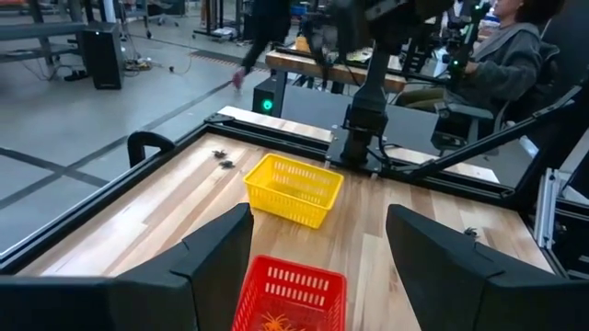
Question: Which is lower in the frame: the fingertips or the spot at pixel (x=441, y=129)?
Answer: the fingertips

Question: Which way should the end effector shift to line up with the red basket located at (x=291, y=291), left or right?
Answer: left

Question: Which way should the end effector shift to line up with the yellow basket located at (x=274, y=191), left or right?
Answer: left

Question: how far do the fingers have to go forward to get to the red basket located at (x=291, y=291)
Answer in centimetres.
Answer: 20.0 cm

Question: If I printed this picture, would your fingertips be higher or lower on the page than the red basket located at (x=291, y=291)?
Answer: higher

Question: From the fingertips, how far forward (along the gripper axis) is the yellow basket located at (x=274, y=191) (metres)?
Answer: 0.343 m

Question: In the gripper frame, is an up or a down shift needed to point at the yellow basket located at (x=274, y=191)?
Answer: down

